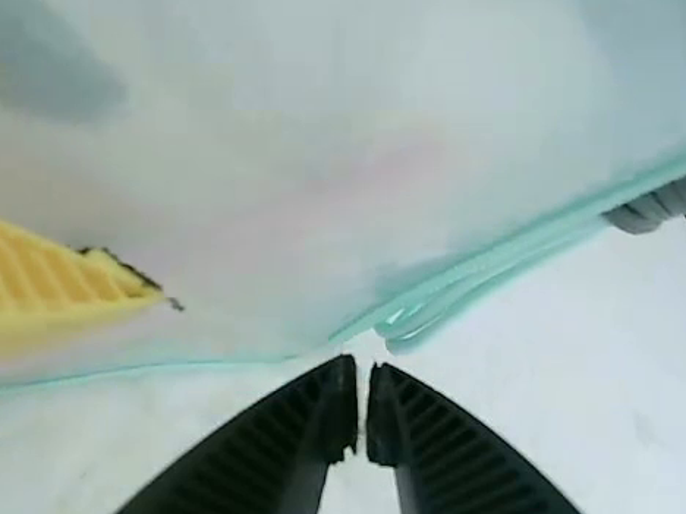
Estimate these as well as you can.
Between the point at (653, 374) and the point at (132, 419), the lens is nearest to the point at (132, 419).
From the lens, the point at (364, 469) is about 9.9 inches away.
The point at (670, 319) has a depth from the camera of 15.3 inches.
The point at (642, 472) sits 13.0 inches from the camera.
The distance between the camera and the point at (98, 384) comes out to 8.5 inches.
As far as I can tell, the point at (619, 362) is 13.8 inches from the camera.
